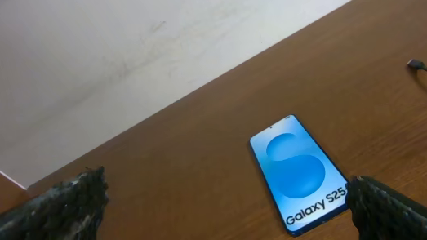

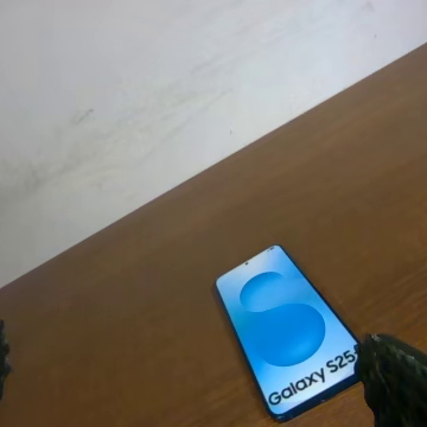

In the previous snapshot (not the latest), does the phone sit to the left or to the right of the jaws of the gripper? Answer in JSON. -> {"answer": "right"}
